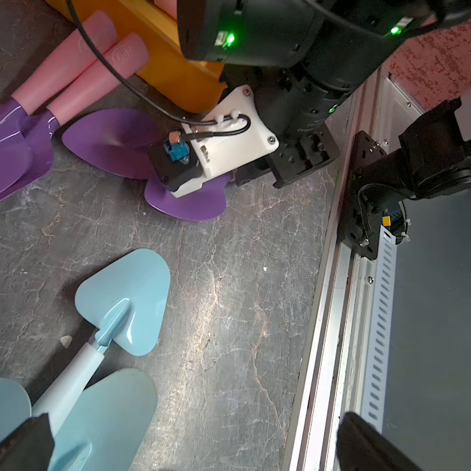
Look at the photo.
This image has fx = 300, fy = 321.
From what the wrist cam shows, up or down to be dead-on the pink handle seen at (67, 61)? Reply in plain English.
Direction: up.
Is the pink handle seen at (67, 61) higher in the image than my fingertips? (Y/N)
Y.
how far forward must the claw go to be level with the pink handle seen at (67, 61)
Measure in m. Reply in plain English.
0.222 meters in the pointing direction.
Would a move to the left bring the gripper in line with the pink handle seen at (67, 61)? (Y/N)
Y.
